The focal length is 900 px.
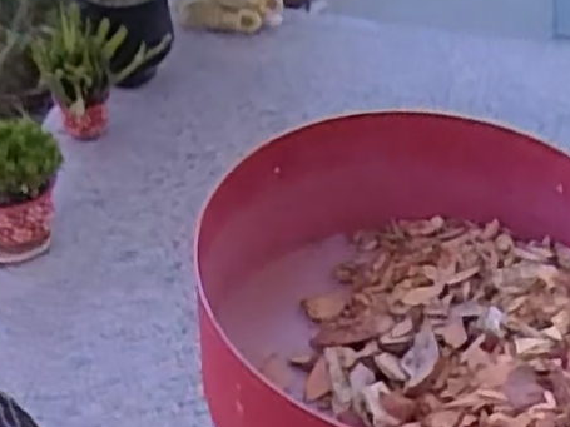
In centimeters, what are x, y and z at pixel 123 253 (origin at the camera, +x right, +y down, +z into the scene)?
(-31.9, 7.9, 176.7)

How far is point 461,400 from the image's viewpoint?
66.1 centimetres

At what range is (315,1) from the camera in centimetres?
247.4

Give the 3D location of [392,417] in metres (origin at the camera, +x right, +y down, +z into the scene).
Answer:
(0.081, 0.153, 0.668)

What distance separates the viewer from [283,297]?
2.674 ft

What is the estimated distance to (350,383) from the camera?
0.707 m

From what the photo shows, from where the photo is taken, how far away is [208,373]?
625 mm

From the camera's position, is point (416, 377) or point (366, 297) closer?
point (416, 377)

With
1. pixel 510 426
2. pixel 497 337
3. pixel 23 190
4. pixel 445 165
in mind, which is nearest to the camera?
pixel 510 426

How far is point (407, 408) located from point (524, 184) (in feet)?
0.707

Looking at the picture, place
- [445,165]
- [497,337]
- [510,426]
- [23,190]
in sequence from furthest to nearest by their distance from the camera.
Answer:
[23,190]
[445,165]
[497,337]
[510,426]

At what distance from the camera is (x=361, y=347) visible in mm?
725

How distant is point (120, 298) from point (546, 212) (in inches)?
43.07

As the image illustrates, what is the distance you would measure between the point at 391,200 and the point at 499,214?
0.315 ft

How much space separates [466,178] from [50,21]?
1.945m

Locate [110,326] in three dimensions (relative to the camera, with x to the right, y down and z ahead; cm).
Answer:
(-32.9, 21.3, 168.3)

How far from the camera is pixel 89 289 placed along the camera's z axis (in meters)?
1.729

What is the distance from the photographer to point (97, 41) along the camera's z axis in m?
1.768

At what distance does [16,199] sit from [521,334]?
120.4 cm

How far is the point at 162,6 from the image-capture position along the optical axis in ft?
6.230

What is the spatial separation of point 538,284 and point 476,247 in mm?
91

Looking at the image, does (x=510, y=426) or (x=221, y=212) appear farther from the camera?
(x=221, y=212)

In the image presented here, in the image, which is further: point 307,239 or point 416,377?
point 307,239
